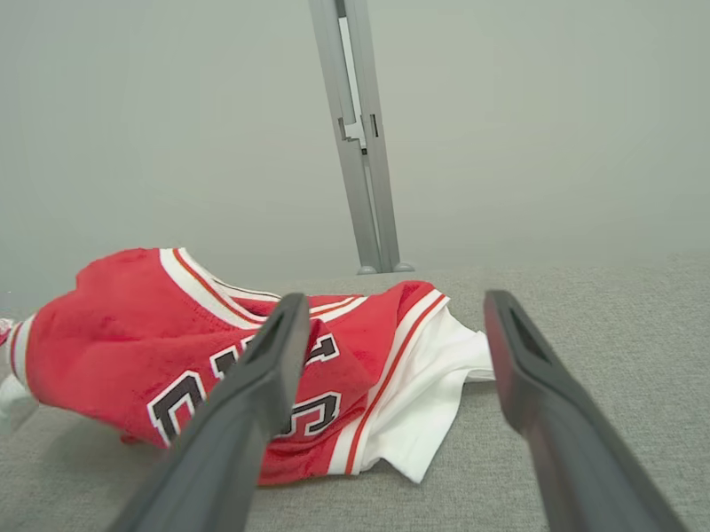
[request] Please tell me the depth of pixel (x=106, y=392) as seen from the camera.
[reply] About 21.5 cm from the camera.
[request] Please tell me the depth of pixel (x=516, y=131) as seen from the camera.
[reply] About 65.1 cm from the camera.
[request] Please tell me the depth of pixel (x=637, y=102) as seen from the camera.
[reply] About 59.9 cm from the camera.
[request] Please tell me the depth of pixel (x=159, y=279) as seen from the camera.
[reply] About 26.9 cm from the camera.
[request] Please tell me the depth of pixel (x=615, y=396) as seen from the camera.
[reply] About 25.9 cm from the camera.
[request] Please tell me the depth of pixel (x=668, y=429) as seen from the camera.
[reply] About 23.1 cm from the camera.
